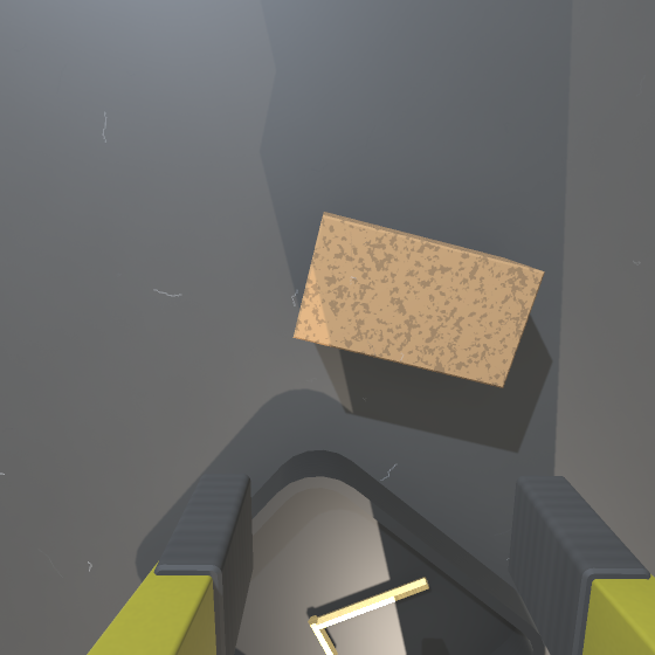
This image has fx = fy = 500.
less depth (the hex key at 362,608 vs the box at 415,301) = the box
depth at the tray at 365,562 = 27 cm
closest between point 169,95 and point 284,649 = point 169,95
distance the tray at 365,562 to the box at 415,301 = 16 cm
